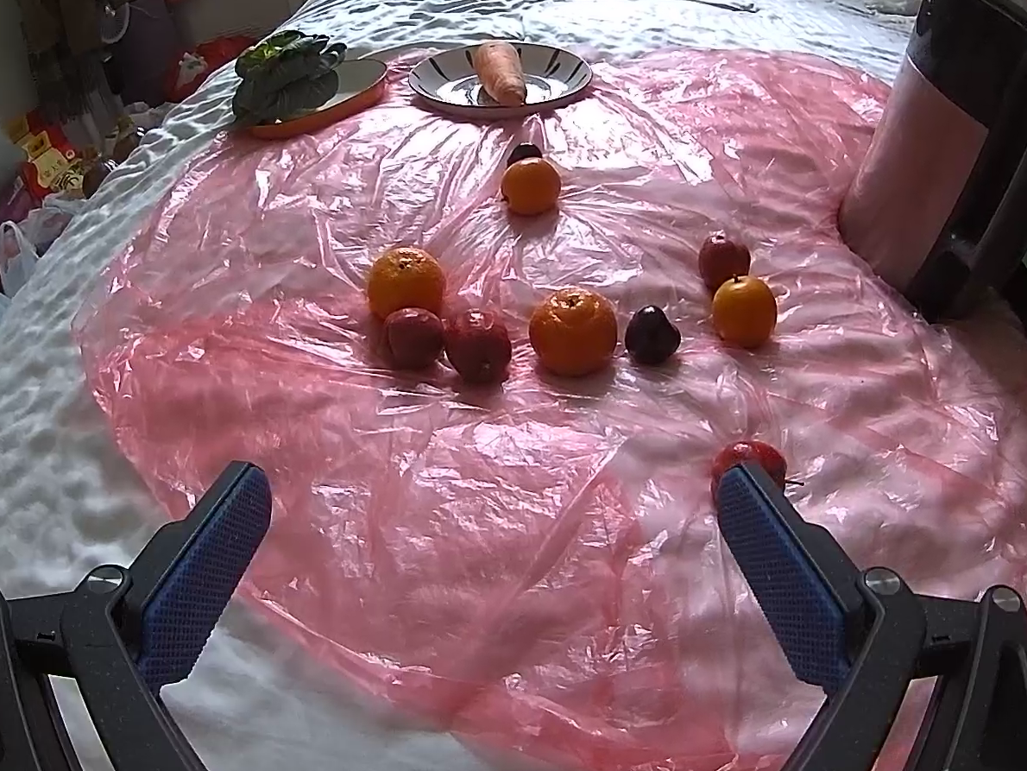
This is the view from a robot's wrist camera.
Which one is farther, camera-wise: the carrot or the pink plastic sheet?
carrot
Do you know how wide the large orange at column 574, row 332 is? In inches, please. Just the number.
2
